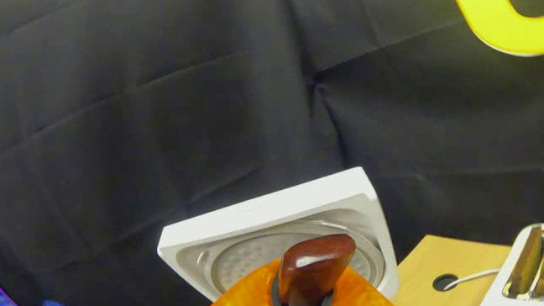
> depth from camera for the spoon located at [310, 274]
8.9cm
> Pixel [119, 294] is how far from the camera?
78.4cm
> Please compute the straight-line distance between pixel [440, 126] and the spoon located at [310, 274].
60.0cm
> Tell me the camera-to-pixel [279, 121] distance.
84.3cm
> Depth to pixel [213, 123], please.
92.7cm
